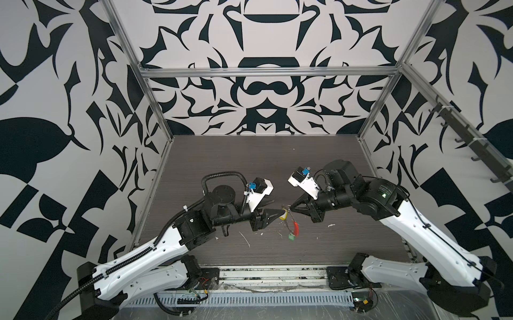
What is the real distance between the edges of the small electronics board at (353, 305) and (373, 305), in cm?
6.6
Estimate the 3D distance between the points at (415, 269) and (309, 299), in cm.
37.0
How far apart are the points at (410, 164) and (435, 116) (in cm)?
22.4
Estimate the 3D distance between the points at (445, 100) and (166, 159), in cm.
129.6
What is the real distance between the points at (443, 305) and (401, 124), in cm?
74.4
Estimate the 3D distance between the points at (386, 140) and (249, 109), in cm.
74.1
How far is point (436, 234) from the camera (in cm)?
40.6
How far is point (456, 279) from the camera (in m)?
0.393
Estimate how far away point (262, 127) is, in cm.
123.2
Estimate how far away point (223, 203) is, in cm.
46.7
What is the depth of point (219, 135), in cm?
124.5
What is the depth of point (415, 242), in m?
0.421
